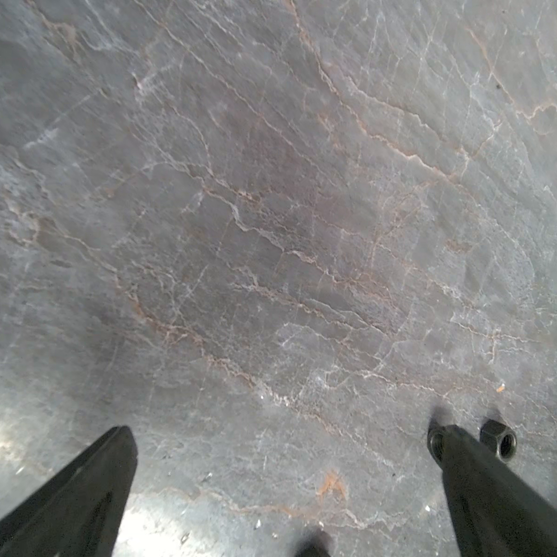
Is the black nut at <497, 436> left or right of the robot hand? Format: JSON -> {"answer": "right"}
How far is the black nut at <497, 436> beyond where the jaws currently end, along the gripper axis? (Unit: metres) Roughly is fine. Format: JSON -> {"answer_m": 0.07}
